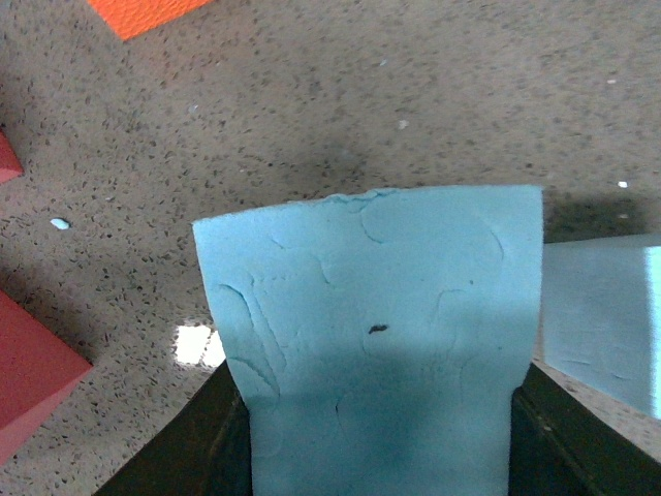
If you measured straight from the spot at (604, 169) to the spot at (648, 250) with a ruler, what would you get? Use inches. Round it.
3 in
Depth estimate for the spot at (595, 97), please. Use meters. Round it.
0.20 m
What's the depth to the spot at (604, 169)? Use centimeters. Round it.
20 cm
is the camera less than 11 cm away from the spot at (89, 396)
no
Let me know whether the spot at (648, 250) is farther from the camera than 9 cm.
yes
